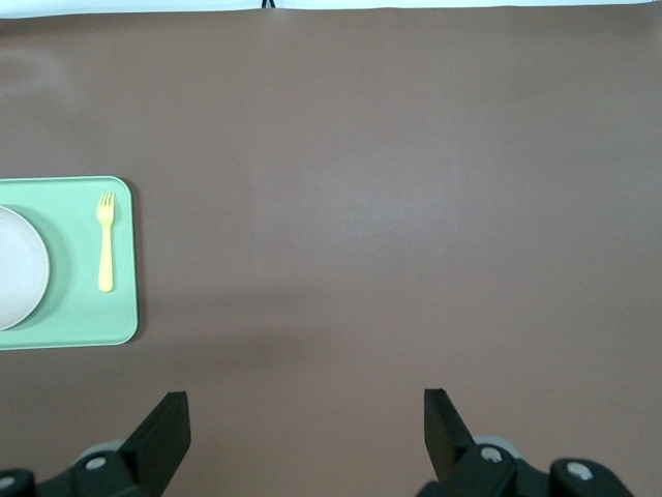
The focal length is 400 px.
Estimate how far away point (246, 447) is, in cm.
64.5
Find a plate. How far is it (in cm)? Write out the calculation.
Pixel: (16, 269)
Edge pixels: (24, 218), (24, 318)
Size in the image = 318 - 218 = 100 px
Physical size ≈ 15.6 cm
Distance = focal length * physical size / size in the image = 400 * 15.6 / 100 = 62.4 cm
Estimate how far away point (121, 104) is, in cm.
62.3
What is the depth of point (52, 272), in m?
0.626
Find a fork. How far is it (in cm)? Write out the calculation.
Pixel: (104, 241)
Edge pixels: (105, 192), (105, 292)
Size in the image = 292 - 192 = 100 px
Physical size ≈ 15.8 cm
Distance = focal length * physical size / size in the image = 400 * 15.8 / 100 = 63.2 cm
